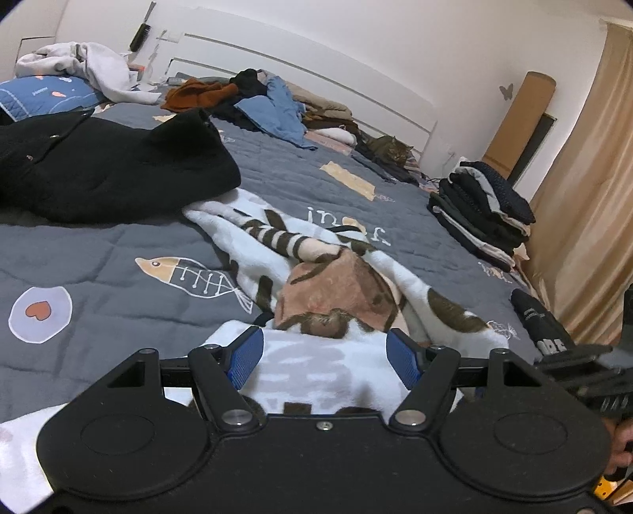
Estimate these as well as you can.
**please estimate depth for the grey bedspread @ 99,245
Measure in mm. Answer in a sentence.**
The grey bedspread @ 99,245 sits about 245mm away.

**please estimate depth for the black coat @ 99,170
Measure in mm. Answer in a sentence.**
The black coat @ 99,170 sits about 295mm away.

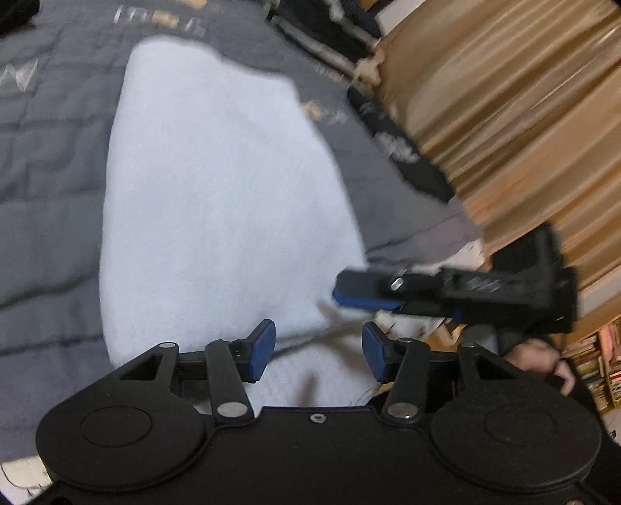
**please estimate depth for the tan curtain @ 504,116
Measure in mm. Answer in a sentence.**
The tan curtain @ 504,116 sits about 1083mm away.

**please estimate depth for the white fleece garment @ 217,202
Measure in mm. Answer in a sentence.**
The white fleece garment @ 217,202 sits about 159mm away.

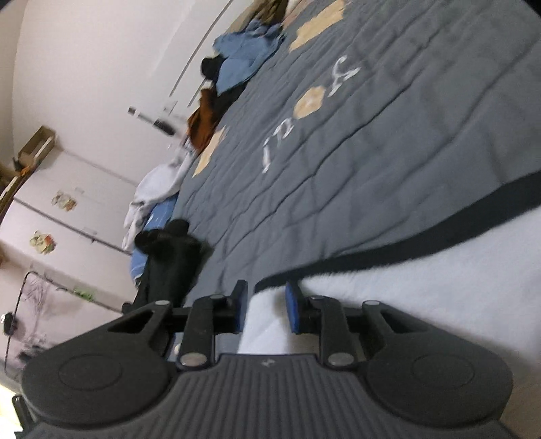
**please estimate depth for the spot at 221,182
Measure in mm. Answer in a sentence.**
The spot at 221,182 sits about 498mm away.

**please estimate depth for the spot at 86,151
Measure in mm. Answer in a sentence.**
The spot at 86,151 sits about 1858mm away.

